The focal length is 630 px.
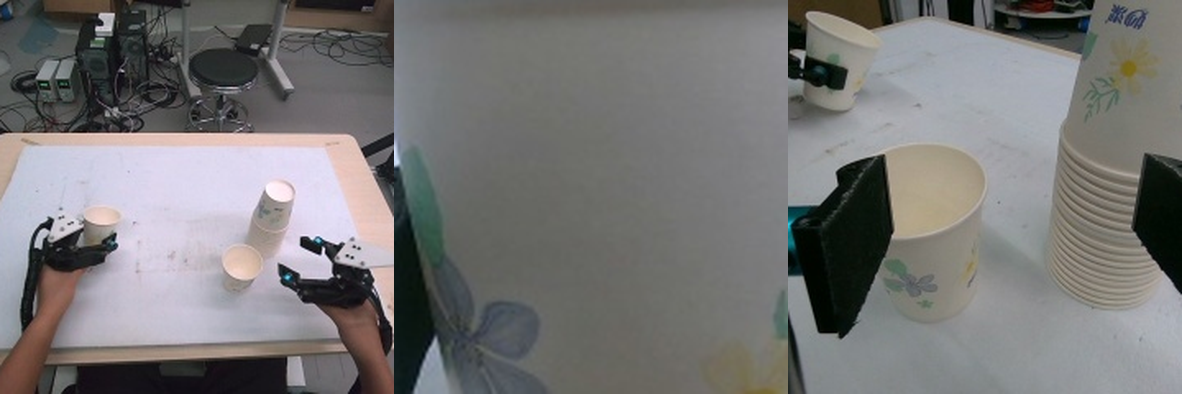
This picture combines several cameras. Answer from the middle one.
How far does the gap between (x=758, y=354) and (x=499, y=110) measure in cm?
3.5

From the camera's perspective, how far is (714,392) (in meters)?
0.063

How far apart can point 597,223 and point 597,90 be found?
12 mm

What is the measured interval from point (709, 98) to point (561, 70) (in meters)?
0.011

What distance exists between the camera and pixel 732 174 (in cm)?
5.1

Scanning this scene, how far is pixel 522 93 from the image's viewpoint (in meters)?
0.051

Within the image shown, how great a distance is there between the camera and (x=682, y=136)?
4.9 centimetres

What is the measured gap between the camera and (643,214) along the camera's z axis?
0.174ft

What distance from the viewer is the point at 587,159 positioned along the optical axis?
5.1 cm

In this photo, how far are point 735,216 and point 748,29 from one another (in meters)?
0.016

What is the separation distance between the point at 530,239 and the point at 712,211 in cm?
1.7

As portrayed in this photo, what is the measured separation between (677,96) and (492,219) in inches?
0.86

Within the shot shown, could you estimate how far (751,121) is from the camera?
0.049m

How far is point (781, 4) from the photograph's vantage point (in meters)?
0.046

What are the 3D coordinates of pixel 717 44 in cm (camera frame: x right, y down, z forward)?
(0.9, -1.1, 4.6)

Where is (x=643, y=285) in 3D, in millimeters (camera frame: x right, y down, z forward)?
(5, 8, 57)

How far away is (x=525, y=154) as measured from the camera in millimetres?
53

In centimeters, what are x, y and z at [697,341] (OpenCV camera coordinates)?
(1.0, 1.4, 6.0)
